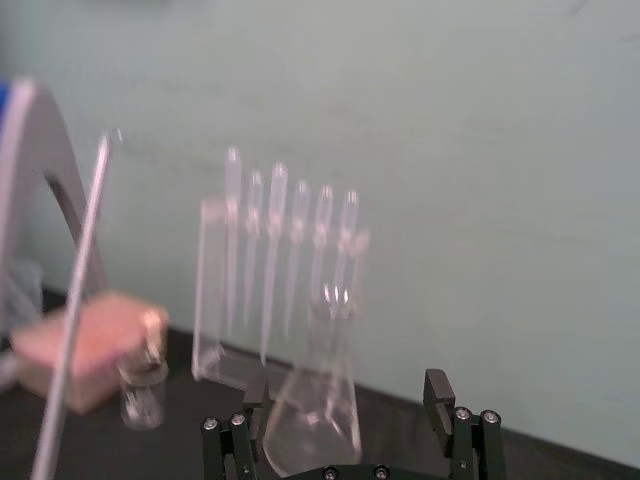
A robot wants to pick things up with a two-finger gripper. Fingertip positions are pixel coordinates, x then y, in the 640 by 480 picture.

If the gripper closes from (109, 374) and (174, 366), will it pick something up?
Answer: No

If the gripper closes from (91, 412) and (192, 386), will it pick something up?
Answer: Yes

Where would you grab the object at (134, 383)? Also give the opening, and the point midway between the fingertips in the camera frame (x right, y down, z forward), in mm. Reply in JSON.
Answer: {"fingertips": [[106, 401], [178, 390]], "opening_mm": 60, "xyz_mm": [-165, 137, 359]}

